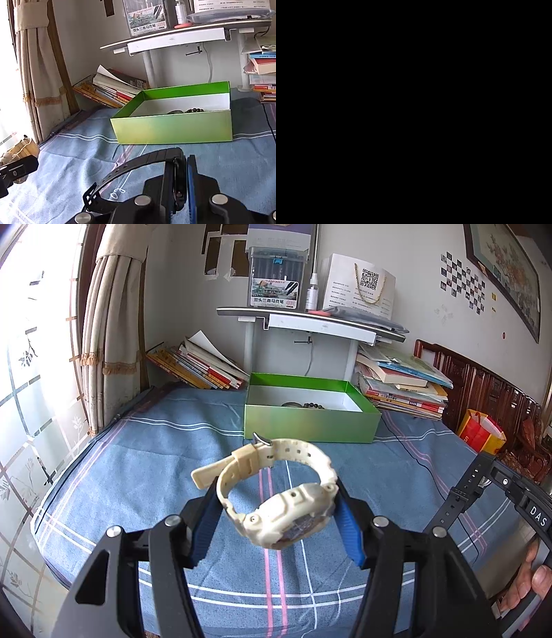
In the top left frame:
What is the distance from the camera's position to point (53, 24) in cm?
65.8

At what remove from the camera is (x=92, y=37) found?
838 millimetres

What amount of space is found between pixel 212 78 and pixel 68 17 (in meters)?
0.654

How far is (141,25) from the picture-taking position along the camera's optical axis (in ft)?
1.927

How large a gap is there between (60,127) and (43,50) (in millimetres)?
278

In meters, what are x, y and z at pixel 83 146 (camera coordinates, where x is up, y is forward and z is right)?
(-0.094, 0.536, -0.154)

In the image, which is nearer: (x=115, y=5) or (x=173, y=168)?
(x=173, y=168)

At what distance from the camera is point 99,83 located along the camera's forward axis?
67.0 centimetres

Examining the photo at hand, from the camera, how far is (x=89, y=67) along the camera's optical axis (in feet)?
2.895

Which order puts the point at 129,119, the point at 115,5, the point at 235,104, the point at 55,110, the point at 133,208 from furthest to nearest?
the point at 115,5
the point at 55,110
the point at 235,104
the point at 129,119
the point at 133,208

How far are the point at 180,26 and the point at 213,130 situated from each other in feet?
1.010

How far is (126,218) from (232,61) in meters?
0.716

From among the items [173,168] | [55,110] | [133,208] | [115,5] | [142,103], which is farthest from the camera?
[115,5]

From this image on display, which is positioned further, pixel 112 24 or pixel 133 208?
pixel 112 24

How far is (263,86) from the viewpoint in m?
0.463

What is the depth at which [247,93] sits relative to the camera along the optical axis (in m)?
0.569

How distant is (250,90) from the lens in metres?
0.586

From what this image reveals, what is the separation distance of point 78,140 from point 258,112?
0.515 m

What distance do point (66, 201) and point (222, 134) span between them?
0.339m

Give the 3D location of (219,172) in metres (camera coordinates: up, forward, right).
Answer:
(-0.104, 0.303, 0.134)

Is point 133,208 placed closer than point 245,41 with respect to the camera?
Yes

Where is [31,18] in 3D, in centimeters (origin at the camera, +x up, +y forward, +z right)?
(29.3, 52.8, -36.4)

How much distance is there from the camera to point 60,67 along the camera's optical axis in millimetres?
701
